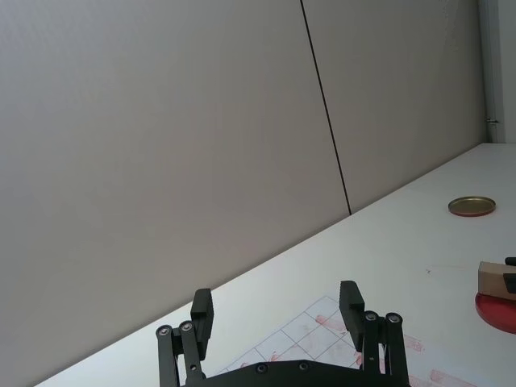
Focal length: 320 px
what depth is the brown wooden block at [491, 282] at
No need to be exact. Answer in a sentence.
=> The depth at the brown wooden block at [491, 282] is 30 cm.
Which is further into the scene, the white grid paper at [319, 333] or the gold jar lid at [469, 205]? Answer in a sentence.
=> Of the two, the white grid paper at [319, 333] and the gold jar lid at [469, 205], the farther is the gold jar lid.
